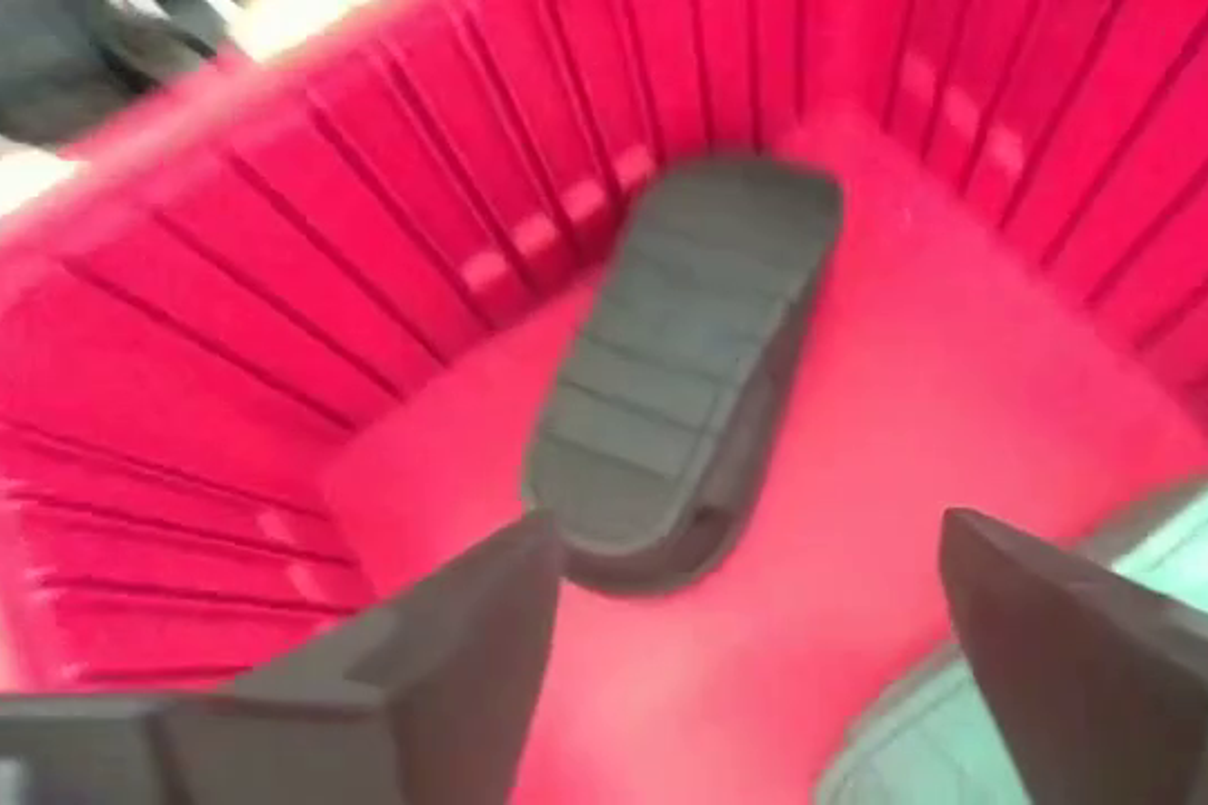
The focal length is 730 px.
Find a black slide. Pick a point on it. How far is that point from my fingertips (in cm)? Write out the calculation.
Where the fingertips would meet: pixel (767, 530), depth: about 10.9 cm
Black slide: pixel (681, 356), depth: about 30.7 cm
Ahead = object depth - fingertip depth = 30.7 - 10.9 = 19.8 cm
Right of the fingertips: about -1.7 cm
Down from the fingertips: about -4.0 cm
Total distance = sqrt(ahead^2 + right^2 + down^2) = sqrt(19.8^2 + (-1.7)^2 + (-4.0)^2) = 20.3 cm
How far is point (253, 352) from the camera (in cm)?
31.5
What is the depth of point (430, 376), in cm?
40.8
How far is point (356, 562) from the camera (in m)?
0.380
